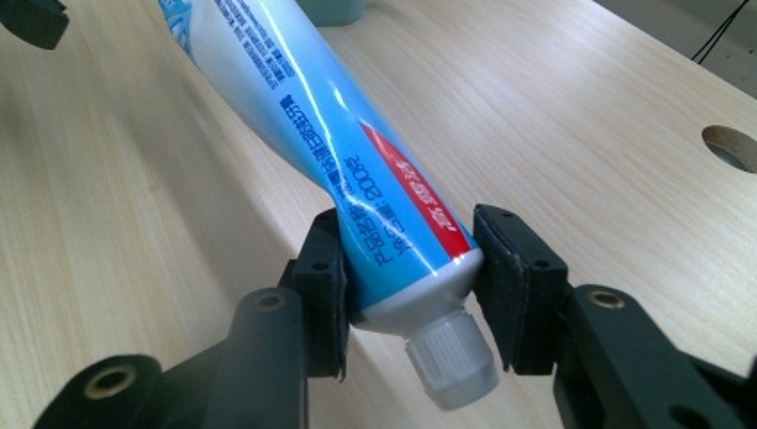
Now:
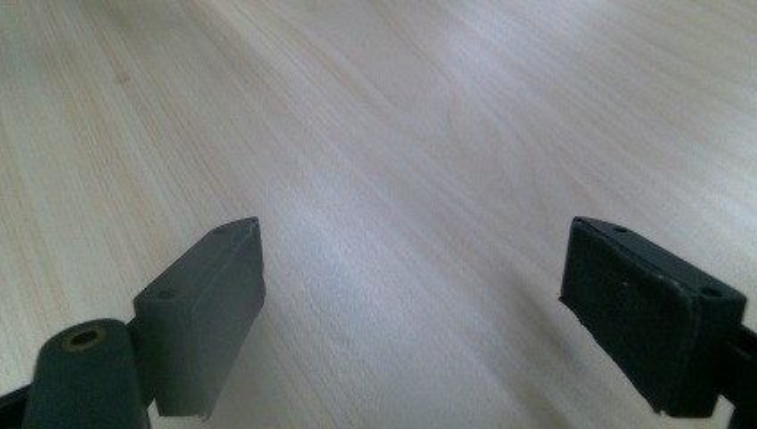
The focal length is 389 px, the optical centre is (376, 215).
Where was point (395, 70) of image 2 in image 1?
hidden
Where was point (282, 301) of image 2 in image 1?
hidden
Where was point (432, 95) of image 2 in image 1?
hidden
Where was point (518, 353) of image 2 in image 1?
out of view
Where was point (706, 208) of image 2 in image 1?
hidden
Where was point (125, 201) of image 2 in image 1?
[148, 295]
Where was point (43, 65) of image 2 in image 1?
[93, 169]
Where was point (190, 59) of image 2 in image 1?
[208, 175]
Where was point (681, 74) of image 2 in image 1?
[582, 223]
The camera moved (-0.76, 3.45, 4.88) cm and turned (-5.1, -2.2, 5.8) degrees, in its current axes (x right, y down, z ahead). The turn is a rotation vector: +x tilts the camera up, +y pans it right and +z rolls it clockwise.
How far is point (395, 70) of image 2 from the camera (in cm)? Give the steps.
In image 1: hidden, so can't triangulate
Estimated depth ≈ 16.5 cm
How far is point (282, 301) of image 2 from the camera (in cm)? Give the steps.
In image 1: hidden, so can't triangulate
Estimated depth ≈ 11.4 cm
